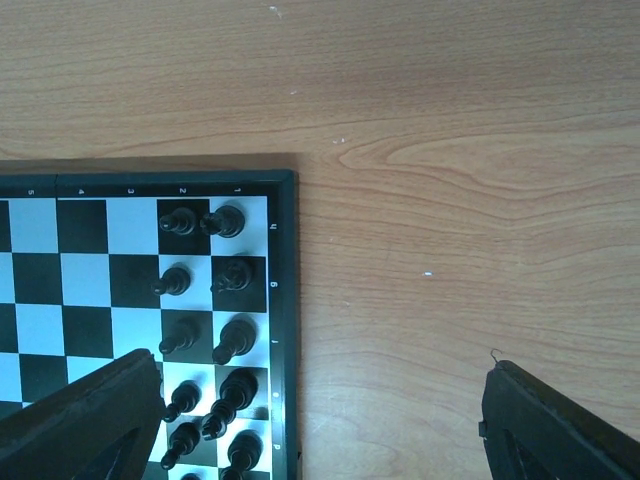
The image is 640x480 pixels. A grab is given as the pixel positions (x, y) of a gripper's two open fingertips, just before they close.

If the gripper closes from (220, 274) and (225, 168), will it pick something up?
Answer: No

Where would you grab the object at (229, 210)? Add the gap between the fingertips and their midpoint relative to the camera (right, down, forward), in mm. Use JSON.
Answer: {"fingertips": [[196, 223], [257, 220]], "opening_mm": 34, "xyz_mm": [-50, -9, 209]}

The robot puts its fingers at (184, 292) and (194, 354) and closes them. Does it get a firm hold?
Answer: No

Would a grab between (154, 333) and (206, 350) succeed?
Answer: Yes

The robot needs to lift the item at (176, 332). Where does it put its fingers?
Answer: [[179, 365], [181, 311]]

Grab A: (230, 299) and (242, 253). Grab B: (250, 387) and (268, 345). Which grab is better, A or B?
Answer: A

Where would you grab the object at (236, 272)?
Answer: [[221, 247], [251, 304]]

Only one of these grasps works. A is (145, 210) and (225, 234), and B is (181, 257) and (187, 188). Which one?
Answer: B

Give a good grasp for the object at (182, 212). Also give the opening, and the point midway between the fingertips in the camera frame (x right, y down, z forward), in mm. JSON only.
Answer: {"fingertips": [[177, 190], [188, 254]], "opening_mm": 35, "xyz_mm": [-75, -9, 213]}

